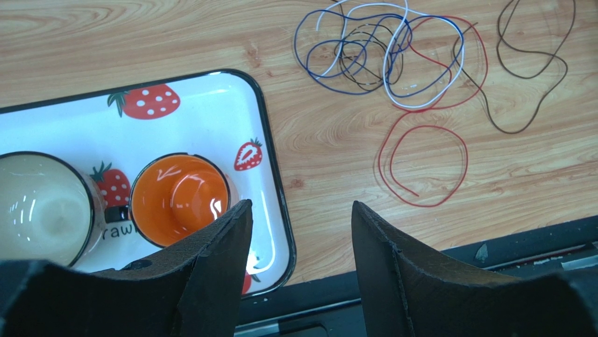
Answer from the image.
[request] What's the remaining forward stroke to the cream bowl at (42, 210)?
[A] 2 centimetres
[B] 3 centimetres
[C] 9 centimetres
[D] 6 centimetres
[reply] [C]
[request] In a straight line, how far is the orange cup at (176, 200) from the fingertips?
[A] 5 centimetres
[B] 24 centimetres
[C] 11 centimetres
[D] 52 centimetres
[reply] [B]
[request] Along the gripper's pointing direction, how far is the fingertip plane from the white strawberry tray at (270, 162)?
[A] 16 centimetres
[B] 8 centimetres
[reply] [A]
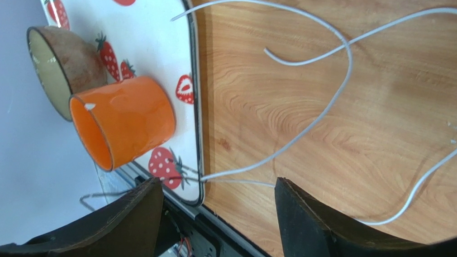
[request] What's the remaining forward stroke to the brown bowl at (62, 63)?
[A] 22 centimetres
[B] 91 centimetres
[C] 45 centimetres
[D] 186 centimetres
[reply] [A]
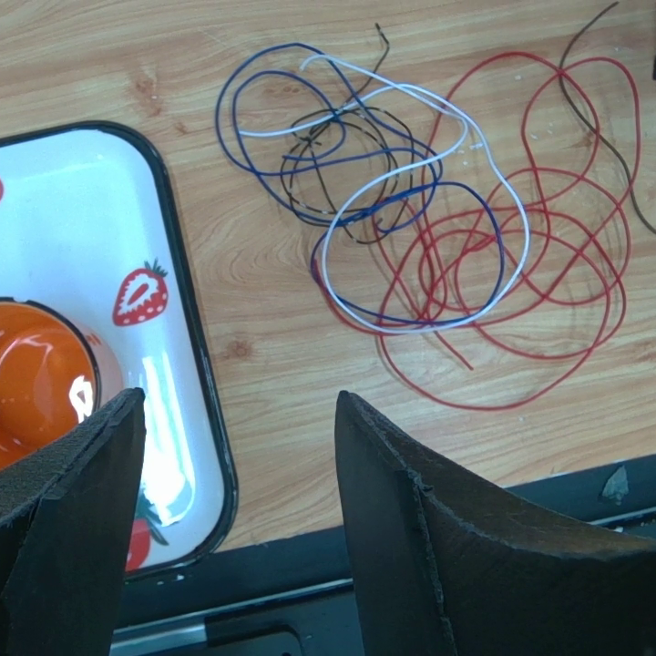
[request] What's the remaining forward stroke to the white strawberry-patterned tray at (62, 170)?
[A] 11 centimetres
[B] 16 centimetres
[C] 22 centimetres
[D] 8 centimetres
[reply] [C]
